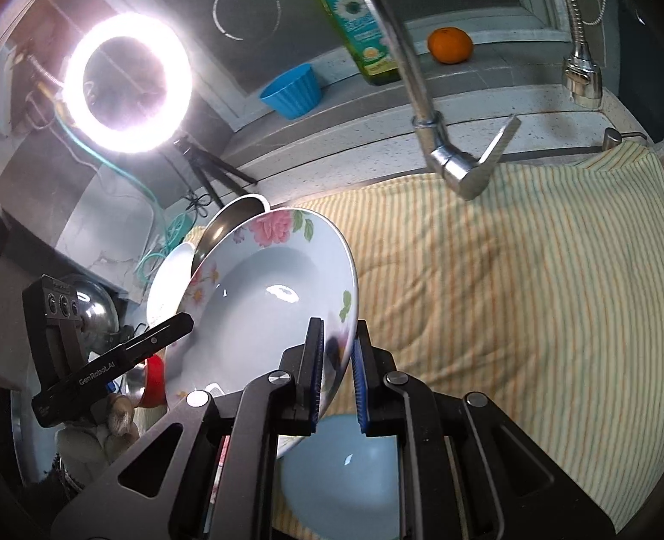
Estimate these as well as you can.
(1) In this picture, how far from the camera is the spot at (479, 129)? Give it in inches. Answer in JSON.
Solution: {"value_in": 12.2}
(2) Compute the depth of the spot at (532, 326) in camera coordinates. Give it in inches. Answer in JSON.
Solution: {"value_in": 6.4}
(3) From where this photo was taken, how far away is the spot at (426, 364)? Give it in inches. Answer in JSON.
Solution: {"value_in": 7.7}
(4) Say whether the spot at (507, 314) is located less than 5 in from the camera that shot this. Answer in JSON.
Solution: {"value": false}
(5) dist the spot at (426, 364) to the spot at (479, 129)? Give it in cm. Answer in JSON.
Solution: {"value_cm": 34.0}
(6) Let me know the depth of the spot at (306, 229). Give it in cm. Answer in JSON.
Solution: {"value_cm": 16.9}
